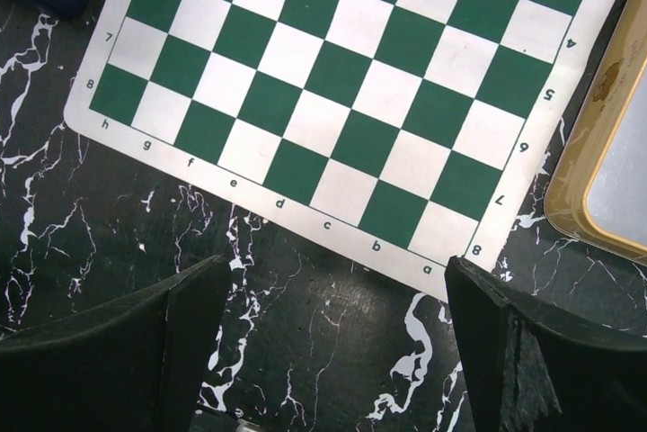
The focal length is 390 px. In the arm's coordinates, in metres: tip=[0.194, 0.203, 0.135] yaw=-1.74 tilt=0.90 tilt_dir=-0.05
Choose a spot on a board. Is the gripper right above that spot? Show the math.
Board: pixel (356, 114)
Spot straight below the gripper: (368, 248)
Offset right in the image ≈ -0.007 m
Offset up in the image ≈ 0.092 m
Image right, in the arm's axes = (cos(yaw), sin(yaw)) = (cos(-1.74), sin(-1.74)) = (-0.168, -0.986)
Image up, in the arm's axes = (-sin(yaw), cos(yaw)) = (0.986, -0.168)
Move = offset right × image right + offset up × image up = -0.007 × (-0.168, -0.986) + 0.092 × (0.986, -0.168) = (0.092, -0.009) m
New position = tip + move = (0.194, 0.203) + (0.092, -0.009) = (0.286, 0.194) m
Length of the move = √(0.092² + (-0.009)²) = 0.092 m
Lined up (within 0.02 m)? 0.092 ≥ 0.02, so no
